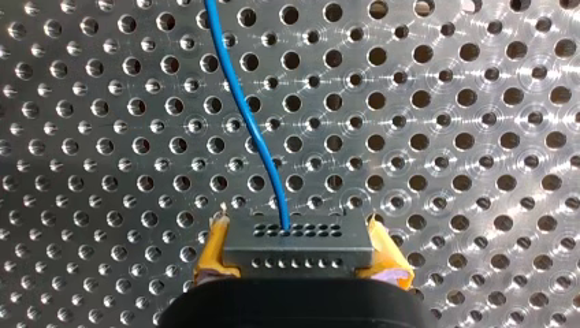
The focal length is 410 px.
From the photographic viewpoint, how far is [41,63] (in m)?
0.213

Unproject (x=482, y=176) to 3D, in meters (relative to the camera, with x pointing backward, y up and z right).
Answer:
(-0.196, -0.001, 0.090)

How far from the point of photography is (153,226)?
0.739ft

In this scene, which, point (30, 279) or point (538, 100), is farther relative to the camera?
point (30, 279)

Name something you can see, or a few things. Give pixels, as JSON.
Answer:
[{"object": "small dark connector", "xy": [298, 242]}]

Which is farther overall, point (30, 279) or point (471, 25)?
point (30, 279)

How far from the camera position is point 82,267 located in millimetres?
236

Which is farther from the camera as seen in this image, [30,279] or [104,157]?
[30,279]

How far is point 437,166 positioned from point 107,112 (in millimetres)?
169

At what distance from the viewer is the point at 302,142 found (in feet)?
0.670

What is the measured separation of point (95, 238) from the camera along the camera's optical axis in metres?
0.231

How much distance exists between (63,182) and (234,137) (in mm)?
100

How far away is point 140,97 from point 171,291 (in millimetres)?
108

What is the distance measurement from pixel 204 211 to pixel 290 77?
8.3cm

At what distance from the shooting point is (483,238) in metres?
0.203

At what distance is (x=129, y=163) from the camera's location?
0.220 m

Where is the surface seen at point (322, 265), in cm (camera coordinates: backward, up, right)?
(-10.9, -2.4, 0.8)

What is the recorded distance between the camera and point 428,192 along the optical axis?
201 millimetres
